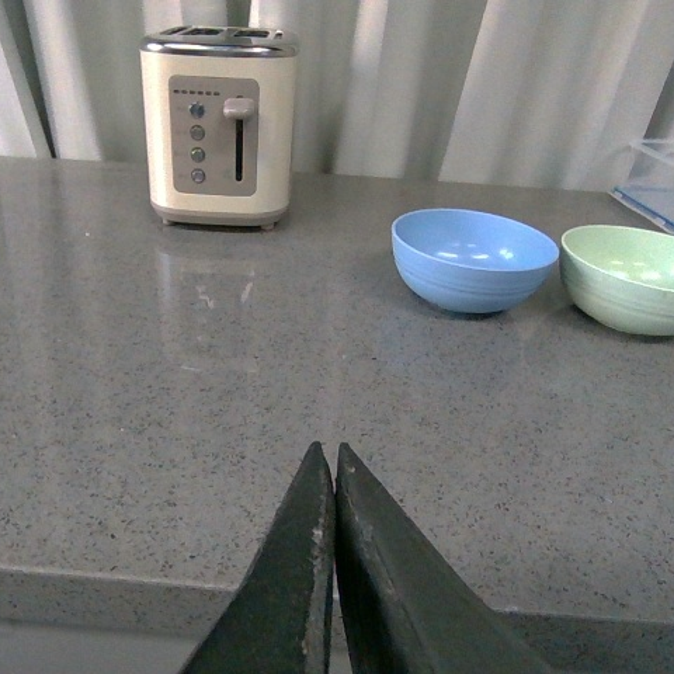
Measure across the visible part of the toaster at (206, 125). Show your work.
Real size ≈ 14.1 cm
Endpoints: (144, 123), (290, 129)
Size in the image = √((290 - 144)² + (129 - 123)²) = 146 px
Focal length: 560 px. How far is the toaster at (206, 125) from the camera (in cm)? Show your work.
Depth = focal length × real size / size in the image = 560 × 14.1 / 146 = 54.1 cm
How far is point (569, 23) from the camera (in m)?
0.697
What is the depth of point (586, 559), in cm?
26.1
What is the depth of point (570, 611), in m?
0.238
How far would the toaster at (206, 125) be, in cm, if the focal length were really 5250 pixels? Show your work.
Depth = focal length × real size / size in the image = 5250 × 14.1 / 146 = 507.0 cm
